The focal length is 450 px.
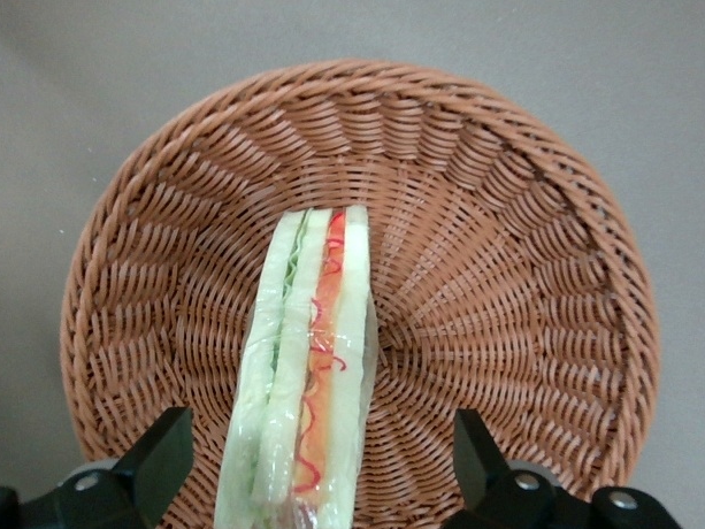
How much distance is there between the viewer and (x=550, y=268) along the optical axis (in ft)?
0.772

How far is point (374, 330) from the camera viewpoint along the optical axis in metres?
0.217

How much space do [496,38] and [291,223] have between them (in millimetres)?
153

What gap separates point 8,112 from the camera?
0.266 m

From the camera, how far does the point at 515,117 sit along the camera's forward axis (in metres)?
0.198

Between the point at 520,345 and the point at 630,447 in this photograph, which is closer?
the point at 630,447

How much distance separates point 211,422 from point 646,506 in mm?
235

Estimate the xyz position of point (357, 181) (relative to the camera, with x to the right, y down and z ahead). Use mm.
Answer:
(3, -46, 248)

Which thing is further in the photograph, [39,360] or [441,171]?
[39,360]

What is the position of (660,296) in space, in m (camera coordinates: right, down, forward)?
(0.182, 0.019, 0.258)

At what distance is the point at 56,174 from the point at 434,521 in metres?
0.306

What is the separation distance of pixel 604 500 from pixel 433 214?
174mm

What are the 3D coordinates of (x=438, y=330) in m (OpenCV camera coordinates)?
(0.049, 0.038, 0.254)

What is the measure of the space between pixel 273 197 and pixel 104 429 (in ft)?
0.504

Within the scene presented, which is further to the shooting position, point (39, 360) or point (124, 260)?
point (39, 360)

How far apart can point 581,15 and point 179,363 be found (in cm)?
30.2

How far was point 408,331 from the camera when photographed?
258 millimetres

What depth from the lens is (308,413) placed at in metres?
0.165

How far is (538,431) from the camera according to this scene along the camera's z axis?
9.72 inches

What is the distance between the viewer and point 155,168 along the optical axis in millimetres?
212

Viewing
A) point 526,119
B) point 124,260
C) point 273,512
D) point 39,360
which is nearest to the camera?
point 273,512

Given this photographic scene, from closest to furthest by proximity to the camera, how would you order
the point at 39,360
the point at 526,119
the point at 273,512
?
1. the point at 273,512
2. the point at 526,119
3. the point at 39,360

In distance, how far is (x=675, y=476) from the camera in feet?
0.890
